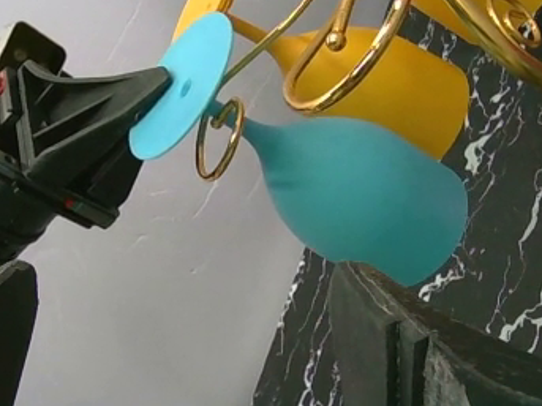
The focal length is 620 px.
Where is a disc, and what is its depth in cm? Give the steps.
Pixel: (195, 59)
Edges: (153, 159), (216, 12)
Size in the image = sqrt((216 - 153)^2 + (159 - 12)^2) = 160 px
Real size ≈ 7.4 cm
Distance = focal length * real size / size in the image = 620 * 7.4 / 160 = 28.7 cm
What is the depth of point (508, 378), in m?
0.08
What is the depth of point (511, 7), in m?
0.28
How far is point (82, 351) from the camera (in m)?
0.76
